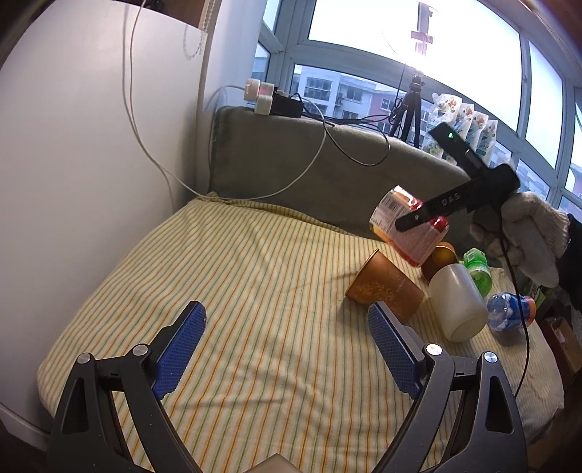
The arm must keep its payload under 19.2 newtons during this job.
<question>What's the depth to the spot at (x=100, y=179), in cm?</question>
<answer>The camera is 22.1 centimetres from the spot at (x=100, y=179).</answer>
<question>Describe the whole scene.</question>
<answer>A wide surface covered in striped cream and yellow fabric sits in a bright room with a grey padded back behind it. Several cup-like and bottle-like objects are gathered on the right, where a black robotic gripper holds a reddish item. Cables run along the back, and buildings can be seen outside.</answer>
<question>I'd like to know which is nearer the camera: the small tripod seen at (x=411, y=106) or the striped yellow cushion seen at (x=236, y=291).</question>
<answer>The striped yellow cushion is in front.</answer>
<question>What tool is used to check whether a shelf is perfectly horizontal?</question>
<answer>A spirit level</answer>
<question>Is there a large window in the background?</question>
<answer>Yes, there is a large window in the background.</answer>
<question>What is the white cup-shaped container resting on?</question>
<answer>It is resting on the striped fabric surface.</answer>
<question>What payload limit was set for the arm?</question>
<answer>The payload limit is 19.2 newtons.</answer>
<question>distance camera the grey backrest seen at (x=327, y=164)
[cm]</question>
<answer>41.4 centimetres, roughly.</answer>
